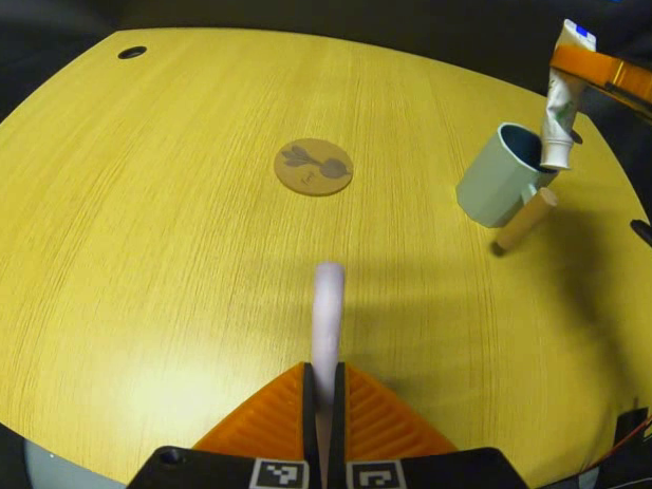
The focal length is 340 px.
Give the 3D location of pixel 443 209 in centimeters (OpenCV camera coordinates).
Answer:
(12.9, -4.3, 35.4)

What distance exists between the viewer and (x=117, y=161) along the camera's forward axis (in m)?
0.317

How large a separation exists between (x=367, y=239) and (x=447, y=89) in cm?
40.4

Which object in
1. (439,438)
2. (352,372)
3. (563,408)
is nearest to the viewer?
(439,438)

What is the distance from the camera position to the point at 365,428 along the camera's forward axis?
0.319 ft

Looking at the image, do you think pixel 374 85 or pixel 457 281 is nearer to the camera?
pixel 457 281

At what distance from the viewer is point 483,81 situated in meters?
0.566

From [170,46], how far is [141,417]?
629 millimetres

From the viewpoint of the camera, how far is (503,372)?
262 millimetres

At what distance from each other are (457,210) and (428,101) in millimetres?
245

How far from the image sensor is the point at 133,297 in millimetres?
249

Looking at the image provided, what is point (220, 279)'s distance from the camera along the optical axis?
10.71 inches

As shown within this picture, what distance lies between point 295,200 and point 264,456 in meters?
0.277

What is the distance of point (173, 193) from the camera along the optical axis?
30.9 centimetres

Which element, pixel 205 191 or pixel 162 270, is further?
pixel 205 191

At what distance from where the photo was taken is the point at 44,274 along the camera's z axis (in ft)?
0.777

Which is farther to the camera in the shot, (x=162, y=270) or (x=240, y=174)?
(x=240, y=174)

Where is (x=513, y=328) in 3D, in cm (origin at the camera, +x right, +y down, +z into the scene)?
(18.4, 9.6, 28.8)

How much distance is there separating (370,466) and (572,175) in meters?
0.580

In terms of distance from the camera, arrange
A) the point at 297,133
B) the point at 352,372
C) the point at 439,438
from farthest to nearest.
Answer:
the point at 297,133, the point at 352,372, the point at 439,438

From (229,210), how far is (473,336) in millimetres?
264

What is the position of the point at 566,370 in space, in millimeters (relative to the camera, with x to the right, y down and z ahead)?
(256, 156, 269)

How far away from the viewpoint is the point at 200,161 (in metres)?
0.336
